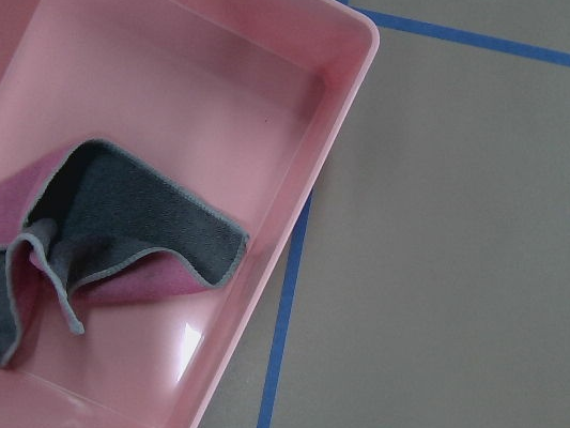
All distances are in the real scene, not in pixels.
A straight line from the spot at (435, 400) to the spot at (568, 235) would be 6.8 inches long.
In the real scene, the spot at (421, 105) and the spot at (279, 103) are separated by 4.5 inches, point to point.
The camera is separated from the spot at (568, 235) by 16.2 inches.
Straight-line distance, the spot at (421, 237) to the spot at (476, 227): 1.8 inches.
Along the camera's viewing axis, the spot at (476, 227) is 15.9 inches out.
